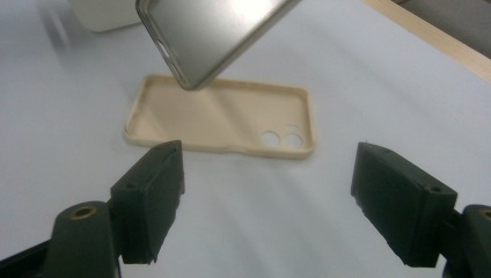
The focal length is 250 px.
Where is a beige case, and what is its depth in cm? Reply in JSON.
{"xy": [248, 118], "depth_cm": 24.0}
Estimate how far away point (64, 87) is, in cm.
24.3
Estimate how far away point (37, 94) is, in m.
0.235
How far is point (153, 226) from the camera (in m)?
0.072
